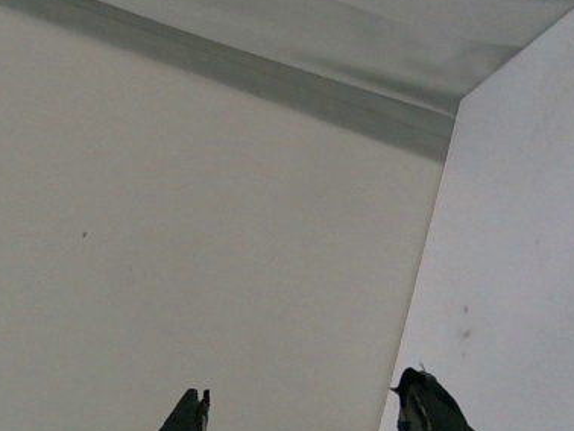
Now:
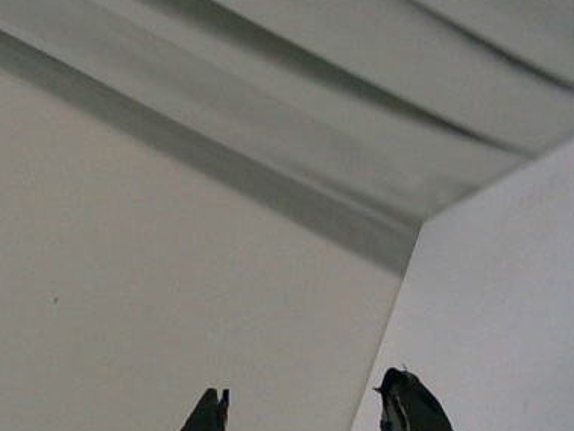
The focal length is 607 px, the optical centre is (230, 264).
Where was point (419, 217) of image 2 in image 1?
[456, 94]
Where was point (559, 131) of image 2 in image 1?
out of view
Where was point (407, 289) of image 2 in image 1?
[449, 174]
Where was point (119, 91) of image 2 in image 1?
[114, 5]
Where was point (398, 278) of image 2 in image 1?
[439, 164]
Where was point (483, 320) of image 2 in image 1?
[534, 192]
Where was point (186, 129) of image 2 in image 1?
[191, 36]
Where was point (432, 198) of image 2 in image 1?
[467, 69]
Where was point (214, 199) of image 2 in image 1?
[231, 107]
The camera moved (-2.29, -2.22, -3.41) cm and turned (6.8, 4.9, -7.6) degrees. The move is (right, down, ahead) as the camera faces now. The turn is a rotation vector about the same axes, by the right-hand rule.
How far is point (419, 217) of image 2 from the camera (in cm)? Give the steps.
In image 1: (456, 94)
Lens distortion: small
With the camera's turn undone = (456, 94) rotated by (-6.8, -4.9, 7.6) degrees = (409, 199)
Parallax in y = 199 - 217 = -18 px
Pixels from centre = 199 - 264 = -65 px
Depth = (focal length · move down - pixels from centre · move ahead) / parallax = (607 · (-2.22) - (-65) · (-3.41)) / (-18) = (-1347.54 - 221.65) / (-18) = -1569.19 / (-18) = 87.2 cm
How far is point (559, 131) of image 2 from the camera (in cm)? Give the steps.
In image 1: out of view, so can't triangulate
Estimated depth ≈ 60.1 cm
